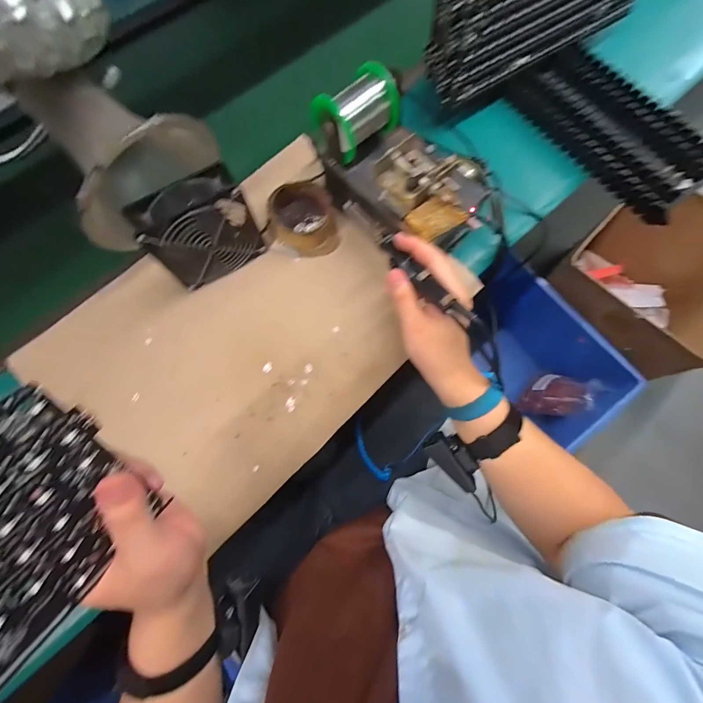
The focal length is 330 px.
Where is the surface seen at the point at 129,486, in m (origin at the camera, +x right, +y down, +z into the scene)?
(-0.140, 0.085, 0.209)

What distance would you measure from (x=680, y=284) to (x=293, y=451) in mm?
1350

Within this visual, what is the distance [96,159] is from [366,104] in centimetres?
30.1

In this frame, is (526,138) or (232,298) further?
(526,138)

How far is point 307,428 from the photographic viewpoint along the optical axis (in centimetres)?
39.8

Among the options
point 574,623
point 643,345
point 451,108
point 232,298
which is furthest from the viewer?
point 643,345

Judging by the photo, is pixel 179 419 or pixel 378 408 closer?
pixel 179 419

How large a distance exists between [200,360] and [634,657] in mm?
443

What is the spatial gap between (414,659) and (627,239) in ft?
4.488

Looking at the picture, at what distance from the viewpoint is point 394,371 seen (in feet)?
1.369

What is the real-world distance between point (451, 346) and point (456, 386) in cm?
4.6

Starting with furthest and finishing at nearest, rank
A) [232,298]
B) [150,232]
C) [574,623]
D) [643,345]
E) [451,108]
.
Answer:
[643,345], [451,108], [232,298], [150,232], [574,623]

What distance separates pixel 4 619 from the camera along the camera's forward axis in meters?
0.180

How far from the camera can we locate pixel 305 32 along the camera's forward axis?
0.668 m

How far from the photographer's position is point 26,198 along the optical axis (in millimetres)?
607

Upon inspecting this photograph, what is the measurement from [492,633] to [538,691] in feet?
0.122

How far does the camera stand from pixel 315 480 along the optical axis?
1.818 ft

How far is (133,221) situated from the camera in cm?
34.4

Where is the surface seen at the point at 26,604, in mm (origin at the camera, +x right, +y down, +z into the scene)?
(-183, 142, 187)

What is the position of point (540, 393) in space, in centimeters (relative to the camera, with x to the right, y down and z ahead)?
(57.9, 12.9, 102.0)

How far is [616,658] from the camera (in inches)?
6.83

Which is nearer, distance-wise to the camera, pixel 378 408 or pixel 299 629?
pixel 299 629

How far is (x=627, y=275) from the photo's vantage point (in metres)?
1.162
